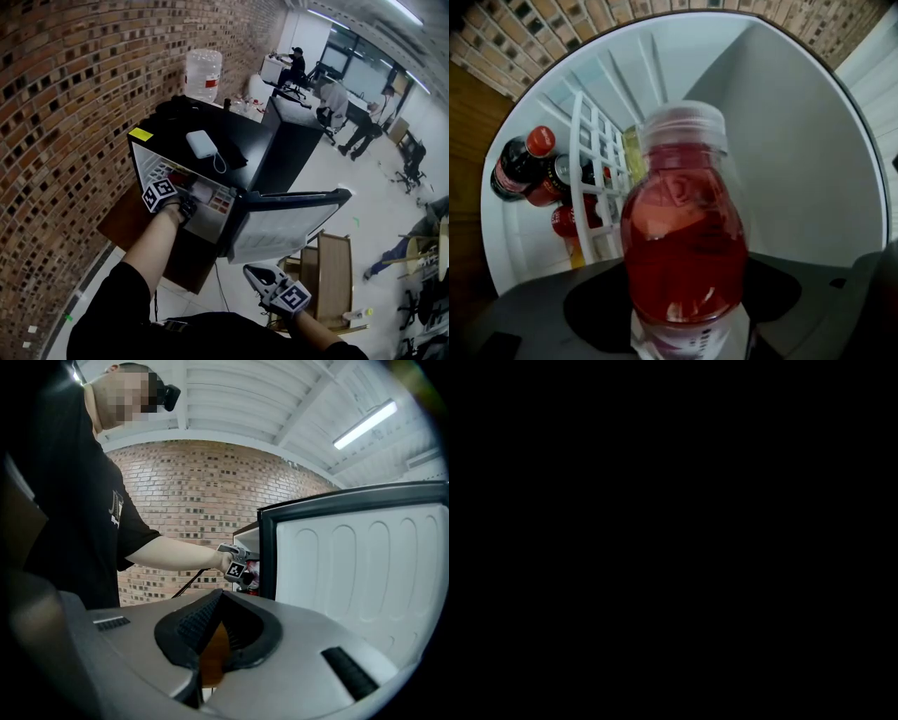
1. How far does the camera sit from point (774, 212)?
154 mm
2. Depth to point (583, 228), please.
71 mm
3. I need to know: is point (584, 196) nearer the camera than point (663, 81) is?
nope
